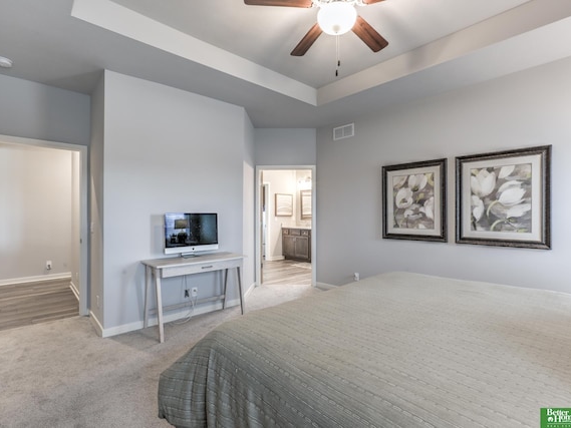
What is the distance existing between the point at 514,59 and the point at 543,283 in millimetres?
2091

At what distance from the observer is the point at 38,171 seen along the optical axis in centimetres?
562

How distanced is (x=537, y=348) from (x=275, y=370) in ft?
3.38

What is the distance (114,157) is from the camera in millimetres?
3147

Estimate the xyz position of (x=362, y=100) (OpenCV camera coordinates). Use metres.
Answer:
(0.97, -1.41, 3.77)

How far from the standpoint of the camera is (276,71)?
3.53 m

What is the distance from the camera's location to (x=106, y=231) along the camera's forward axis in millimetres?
3111

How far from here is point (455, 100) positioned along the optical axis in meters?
3.39

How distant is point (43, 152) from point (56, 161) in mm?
232

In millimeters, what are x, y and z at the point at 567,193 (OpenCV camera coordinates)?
(2535, -182, 2656)

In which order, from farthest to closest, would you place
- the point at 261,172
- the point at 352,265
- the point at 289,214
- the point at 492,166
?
the point at 289,214, the point at 261,172, the point at 352,265, the point at 492,166

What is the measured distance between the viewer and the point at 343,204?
4596 millimetres

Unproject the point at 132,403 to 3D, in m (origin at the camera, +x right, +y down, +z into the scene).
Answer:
(-0.98, 1.22, 2.00)

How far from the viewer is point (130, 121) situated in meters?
3.25

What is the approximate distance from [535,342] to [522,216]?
2.14 m

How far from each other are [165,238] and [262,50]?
7.24ft

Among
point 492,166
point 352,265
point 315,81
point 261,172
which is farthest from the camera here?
point 261,172

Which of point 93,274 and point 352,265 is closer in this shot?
point 93,274

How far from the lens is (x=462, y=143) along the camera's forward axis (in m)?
3.34

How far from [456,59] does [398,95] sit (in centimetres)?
88

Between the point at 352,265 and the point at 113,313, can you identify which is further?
the point at 352,265

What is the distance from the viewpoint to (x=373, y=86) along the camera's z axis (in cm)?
337
